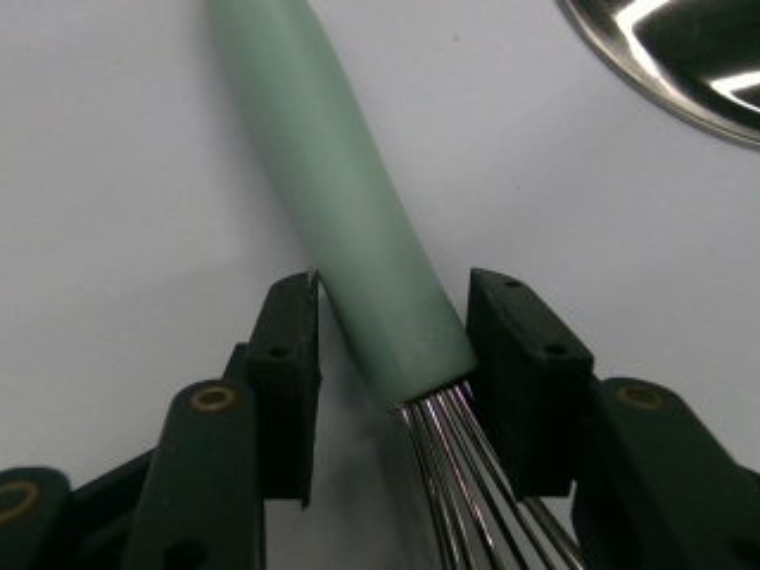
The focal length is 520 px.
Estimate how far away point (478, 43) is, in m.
0.138
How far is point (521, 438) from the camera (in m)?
0.075
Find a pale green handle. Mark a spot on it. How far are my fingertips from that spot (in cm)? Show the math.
Where the fingertips would meet: at (383, 319), depth: about 11.4 cm
Pale green handle: at (400, 324), depth: about 8.6 cm
Ahead = object depth - fingertip depth = 8.6 - 11.4 = -2.8 cm
Right of the fingertips: about 0.0 cm
Down from the fingertips: about -0.1 cm
Straight-line distance = sqrt(ahead^2 + right^2 + down^2) = sqrt((-2.8)^2 + 0.0^2 + (-0.1)^2) = 2.8 cm
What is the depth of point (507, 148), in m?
0.132
